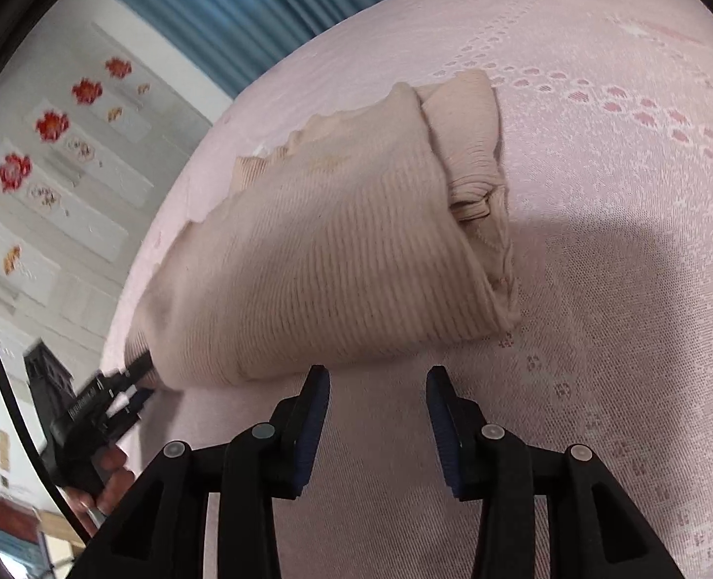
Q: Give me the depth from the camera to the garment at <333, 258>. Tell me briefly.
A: About 14.6cm from the camera.
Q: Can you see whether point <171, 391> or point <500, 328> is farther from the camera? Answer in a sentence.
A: I'd go with point <171, 391>.
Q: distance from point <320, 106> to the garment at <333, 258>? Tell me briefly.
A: ~33.7cm
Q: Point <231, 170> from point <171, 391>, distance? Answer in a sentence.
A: It's about 37.5cm.
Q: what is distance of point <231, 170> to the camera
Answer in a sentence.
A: That's 47.1cm.
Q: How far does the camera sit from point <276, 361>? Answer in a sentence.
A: The depth is 16.1cm.
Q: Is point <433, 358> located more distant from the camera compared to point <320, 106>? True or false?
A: false
